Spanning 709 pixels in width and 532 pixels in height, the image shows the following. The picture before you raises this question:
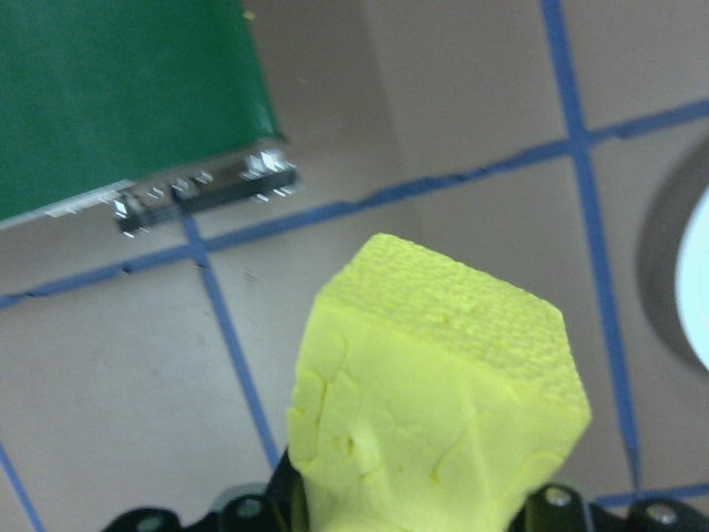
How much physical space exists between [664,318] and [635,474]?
110 mm

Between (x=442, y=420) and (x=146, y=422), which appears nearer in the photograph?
(x=442, y=420)

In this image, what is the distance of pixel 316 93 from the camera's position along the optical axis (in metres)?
0.296

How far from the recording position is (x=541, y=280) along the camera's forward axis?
1.005 feet

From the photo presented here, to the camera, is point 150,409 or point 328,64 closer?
point 328,64

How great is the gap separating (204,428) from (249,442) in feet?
0.119

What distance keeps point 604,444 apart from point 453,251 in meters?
0.162

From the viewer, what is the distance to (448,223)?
305 millimetres

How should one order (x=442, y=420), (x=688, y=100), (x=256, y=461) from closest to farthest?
(x=442, y=420)
(x=688, y=100)
(x=256, y=461)

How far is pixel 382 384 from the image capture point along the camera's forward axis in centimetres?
10.6

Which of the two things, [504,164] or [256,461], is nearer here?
[504,164]

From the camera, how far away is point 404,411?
0.105 m

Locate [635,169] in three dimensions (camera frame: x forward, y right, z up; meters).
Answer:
(0.280, 0.151, 0.053)

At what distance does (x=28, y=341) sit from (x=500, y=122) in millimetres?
373

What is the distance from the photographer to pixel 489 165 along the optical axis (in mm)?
292

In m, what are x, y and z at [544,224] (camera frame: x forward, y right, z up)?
(0.296, 0.107, 0.024)

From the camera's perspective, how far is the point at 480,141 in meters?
0.289

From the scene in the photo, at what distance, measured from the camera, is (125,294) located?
36.1 centimetres

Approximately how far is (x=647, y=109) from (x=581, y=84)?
0.122 ft

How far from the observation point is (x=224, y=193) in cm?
32.3

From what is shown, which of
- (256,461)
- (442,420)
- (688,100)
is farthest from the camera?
(256,461)

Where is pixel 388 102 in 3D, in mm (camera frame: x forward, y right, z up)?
(291, 17, 92)

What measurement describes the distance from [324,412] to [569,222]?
23.0 cm
